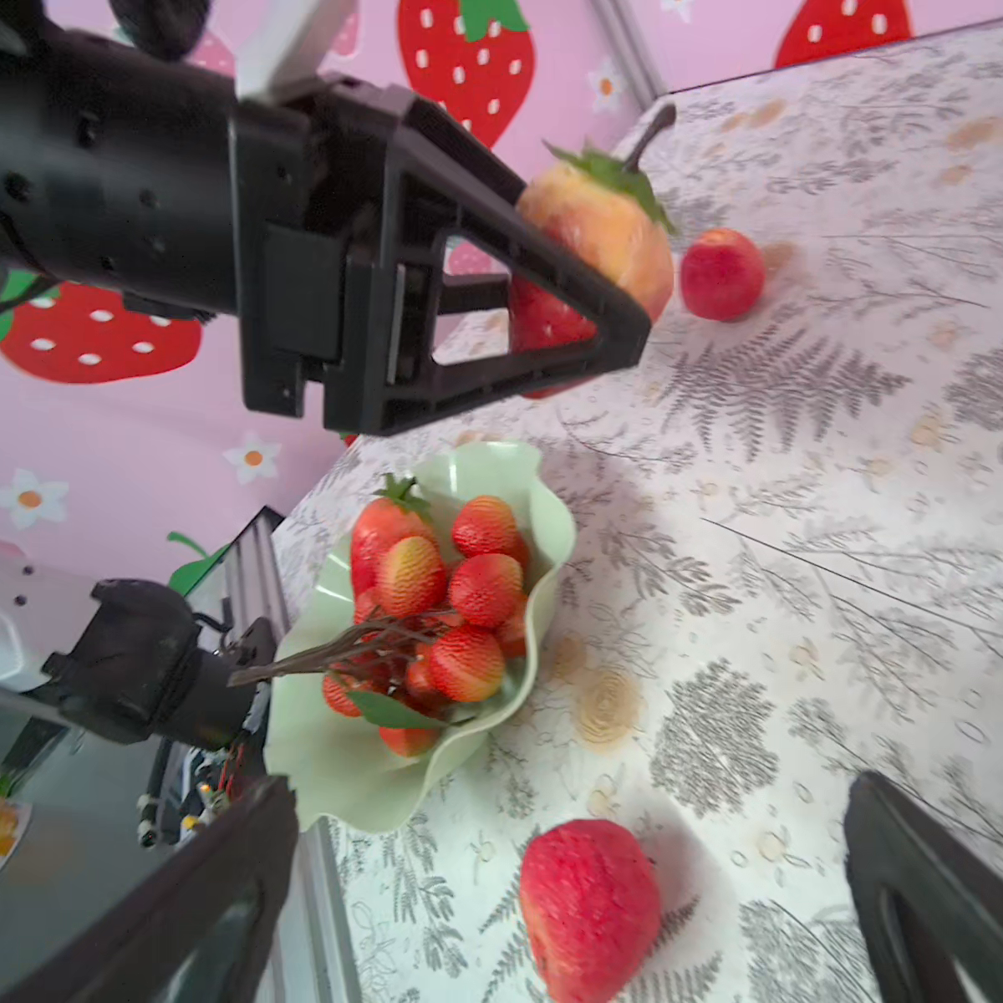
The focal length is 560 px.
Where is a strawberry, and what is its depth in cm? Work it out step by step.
Position in the image: (465, 47)
Edges: (407, 73), (532, 73)
Span in the image = 532 - 407 = 125 px
Actual span ~ 15.5 cm
Depth = focal length * actual span / span in the image = 560 * 15.5 / 125 = 69.4 cm
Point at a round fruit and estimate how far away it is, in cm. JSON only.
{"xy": [722, 266], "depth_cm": 36.9}
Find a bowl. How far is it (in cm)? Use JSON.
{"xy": [354, 781], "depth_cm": 29.6}
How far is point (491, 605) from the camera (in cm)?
29.1
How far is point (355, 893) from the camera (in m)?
0.32
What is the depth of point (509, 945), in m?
0.25
